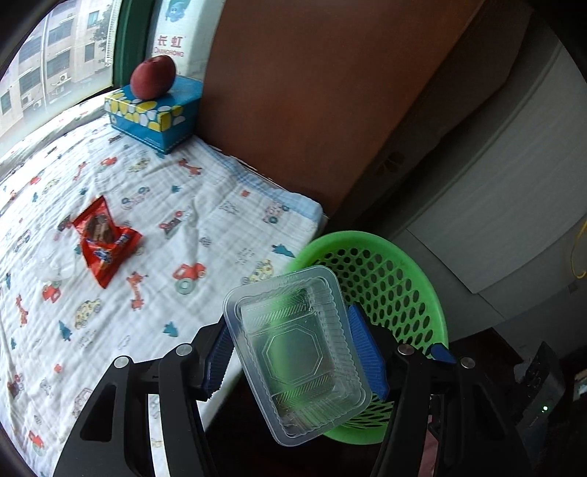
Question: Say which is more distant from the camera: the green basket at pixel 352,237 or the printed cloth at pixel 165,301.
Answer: The green basket

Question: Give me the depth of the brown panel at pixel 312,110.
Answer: 25.8 centimetres

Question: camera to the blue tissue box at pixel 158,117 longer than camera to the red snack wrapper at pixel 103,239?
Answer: Yes

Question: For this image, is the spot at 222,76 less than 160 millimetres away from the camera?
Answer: No

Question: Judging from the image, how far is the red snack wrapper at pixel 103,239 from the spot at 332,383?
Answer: 29.7 centimetres

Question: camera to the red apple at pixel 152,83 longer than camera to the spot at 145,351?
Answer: Yes

